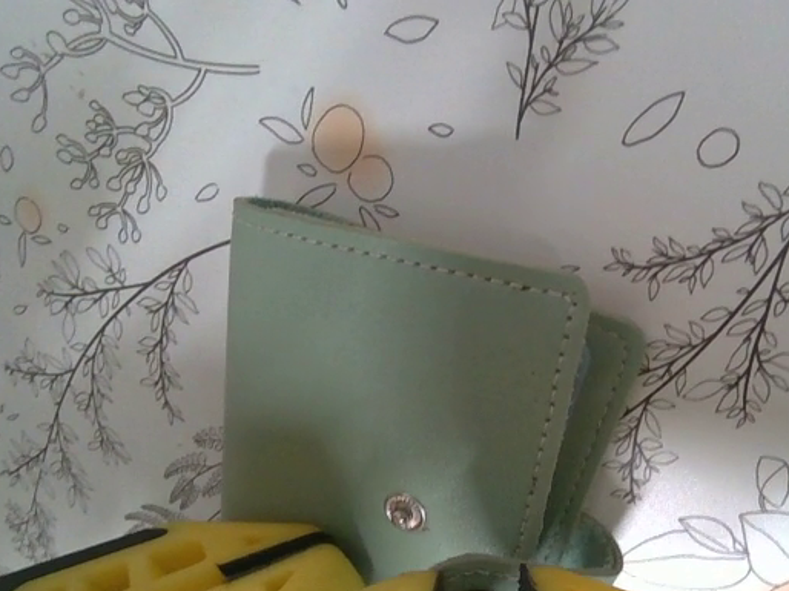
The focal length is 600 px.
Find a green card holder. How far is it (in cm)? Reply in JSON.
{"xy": [401, 372], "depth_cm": 10.5}
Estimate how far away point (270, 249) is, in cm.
10.9
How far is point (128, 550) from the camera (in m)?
0.118
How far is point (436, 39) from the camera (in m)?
0.104
